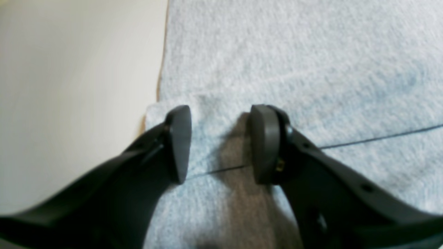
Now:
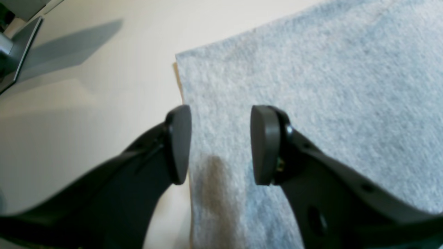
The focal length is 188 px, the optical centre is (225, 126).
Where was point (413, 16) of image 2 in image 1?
out of view
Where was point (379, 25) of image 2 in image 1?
out of view
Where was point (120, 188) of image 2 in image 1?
on the gripper
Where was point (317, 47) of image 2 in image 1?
out of view
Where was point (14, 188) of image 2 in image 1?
out of view
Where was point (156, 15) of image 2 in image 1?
out of view
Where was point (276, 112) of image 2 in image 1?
on the gripper
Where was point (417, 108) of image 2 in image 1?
out of view
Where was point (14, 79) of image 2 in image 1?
out of view
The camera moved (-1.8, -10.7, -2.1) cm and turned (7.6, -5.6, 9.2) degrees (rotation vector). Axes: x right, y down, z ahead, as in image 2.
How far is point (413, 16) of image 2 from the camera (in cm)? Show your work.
Match in image 1: out of view, so can't triangulate
Depth: about 15.9 cm
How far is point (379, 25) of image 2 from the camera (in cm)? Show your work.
Match in image 1: out of view, so can't triangulate
Depth: about 16.8 cm
